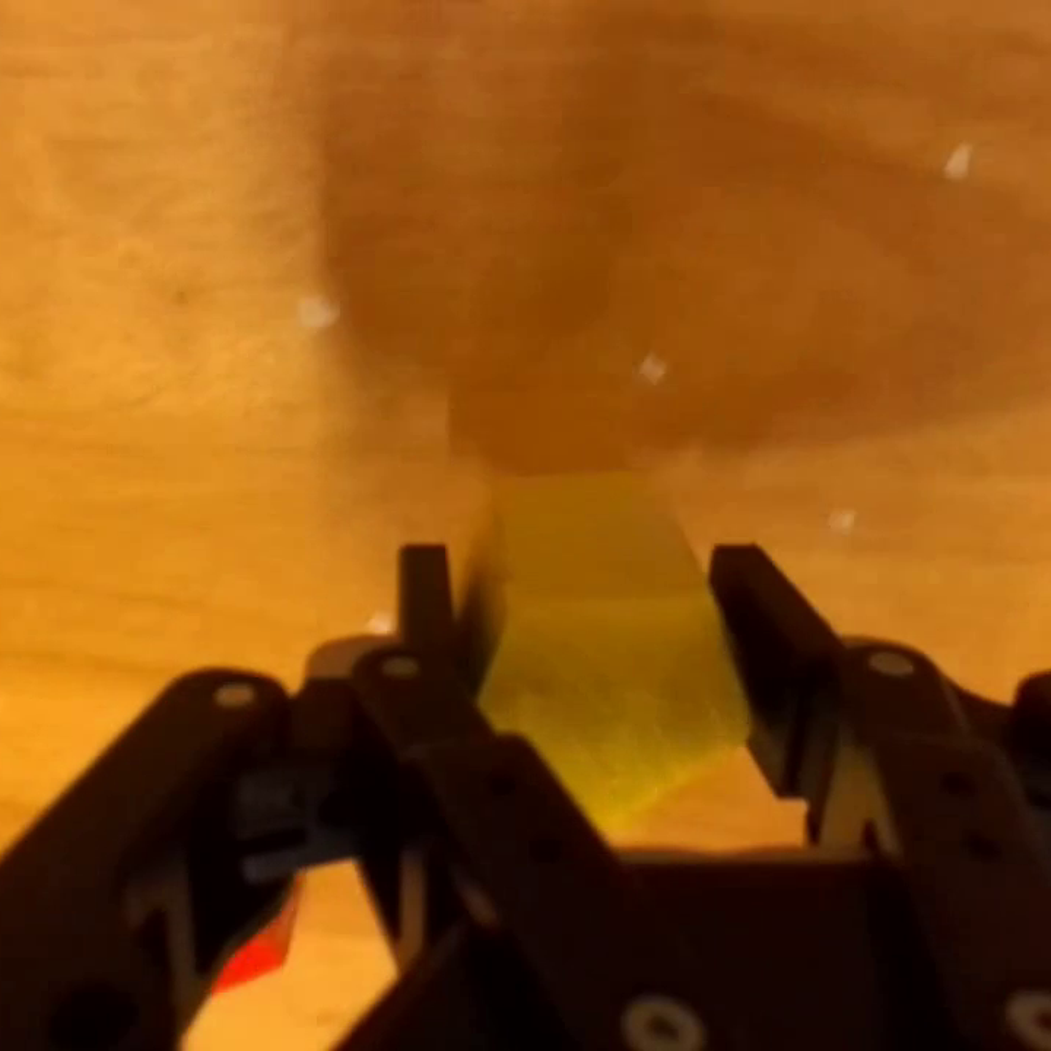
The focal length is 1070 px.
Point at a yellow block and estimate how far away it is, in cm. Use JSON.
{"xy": [609, 683], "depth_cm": 13.9}
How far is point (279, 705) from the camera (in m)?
0.117
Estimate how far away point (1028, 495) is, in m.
0.204
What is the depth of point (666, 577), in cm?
14.2
